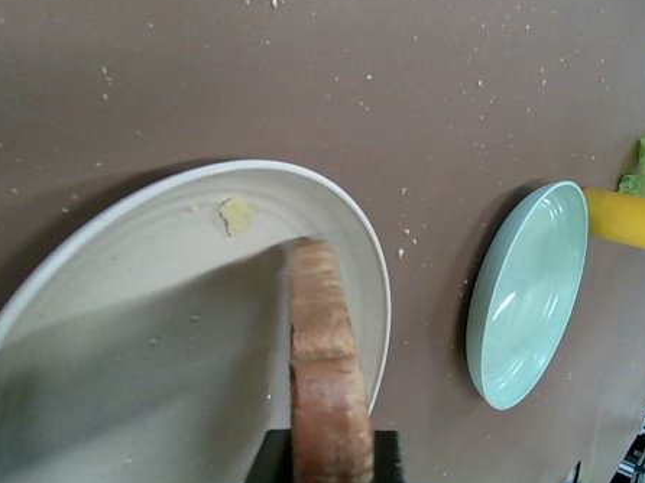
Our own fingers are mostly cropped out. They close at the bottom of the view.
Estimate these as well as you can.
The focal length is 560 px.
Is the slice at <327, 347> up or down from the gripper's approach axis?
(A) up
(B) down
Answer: A
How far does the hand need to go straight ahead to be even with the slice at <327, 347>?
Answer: 13 mm
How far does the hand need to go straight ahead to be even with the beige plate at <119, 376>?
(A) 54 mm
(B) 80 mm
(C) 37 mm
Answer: C
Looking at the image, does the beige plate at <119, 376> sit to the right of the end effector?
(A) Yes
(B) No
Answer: B
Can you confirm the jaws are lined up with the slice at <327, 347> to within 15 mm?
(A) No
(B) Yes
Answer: A
